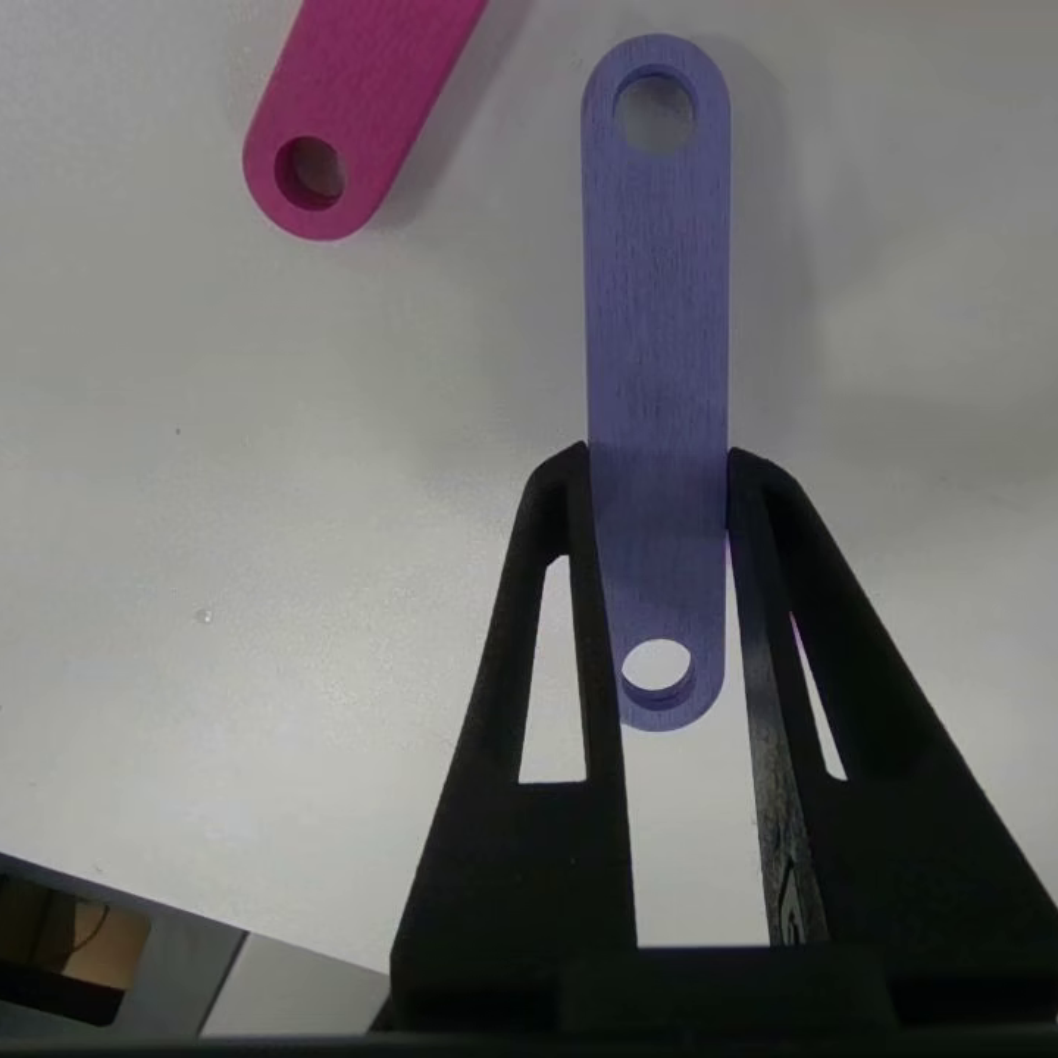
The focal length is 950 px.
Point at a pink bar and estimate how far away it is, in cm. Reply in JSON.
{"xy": [372, 49], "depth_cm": 11.4}
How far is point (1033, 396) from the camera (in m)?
0.142
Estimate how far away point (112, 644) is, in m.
0.168
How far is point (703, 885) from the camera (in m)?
0.197
